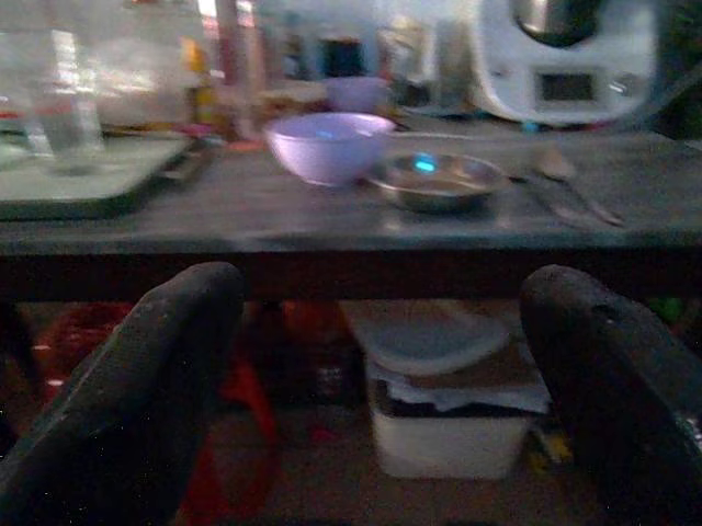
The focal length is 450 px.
the lilac plastic bowl near (x=328, y=146) distance from the spot at (x=647, y=443)	0.43 m
camera range to the lilac plastic bowl near (x=328, y=146)	0.46 m
the spot at (x=485, y=493) depth (from camera)	0.90 m
nearest to cam (the spot at (x=256, y=109)|the spot at (x=643, y=471))	the spot at (x=643, y=471)
3D dist the spot at (x=624, y=104) to the spot at (x=643, y=471)	0.84 m
the spot at (x=624, y=104) minus the spot at (x=647, y=443) depth	0.67 m
Euclidean distance the spot at (x=135, y=198) to the spot at (x=256, y=109)	0.31 m
